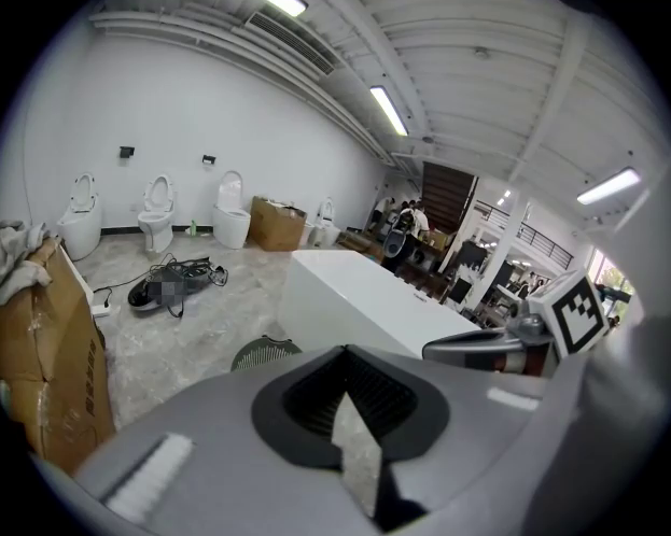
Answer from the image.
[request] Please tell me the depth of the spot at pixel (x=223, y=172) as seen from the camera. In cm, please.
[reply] Estimated at 180.5 centimetres.
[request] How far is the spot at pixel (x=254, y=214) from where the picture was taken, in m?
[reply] Somewhere near 2.295 metres.
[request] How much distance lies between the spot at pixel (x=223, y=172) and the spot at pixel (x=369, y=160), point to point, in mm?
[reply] Roughly 3421 millimetres in a straight line.
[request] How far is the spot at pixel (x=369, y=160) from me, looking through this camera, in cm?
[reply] Looks like 371.3 centimetres.
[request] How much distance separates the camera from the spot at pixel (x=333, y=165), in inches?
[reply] The depth is 119.7 inches.
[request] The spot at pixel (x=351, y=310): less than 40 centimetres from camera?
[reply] no
